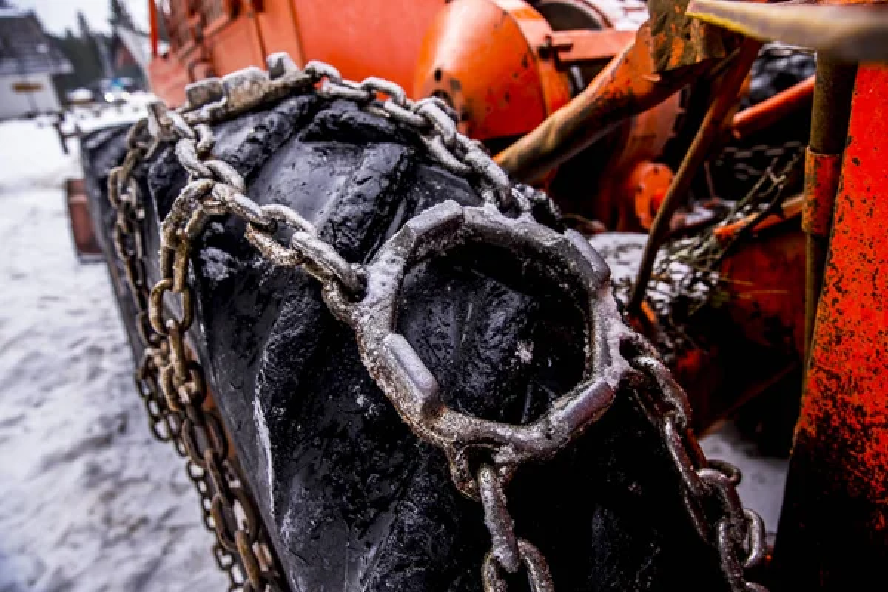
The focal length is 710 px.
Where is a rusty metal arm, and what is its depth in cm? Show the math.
Location: (693, 165)
Edge pixels: (628, 310), (752, 40)
Apparent size = sqrt((752 - 628)**2 + (310 - 40)**2) = 297 px
Actual size ~ 50.0 cm
Depth = focal length * actual size / apparent size = 710 * 50.0 / 297 = 119.5 cm
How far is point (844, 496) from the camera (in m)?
0.94
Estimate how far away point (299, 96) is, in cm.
116.6
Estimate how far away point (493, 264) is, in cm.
90.4
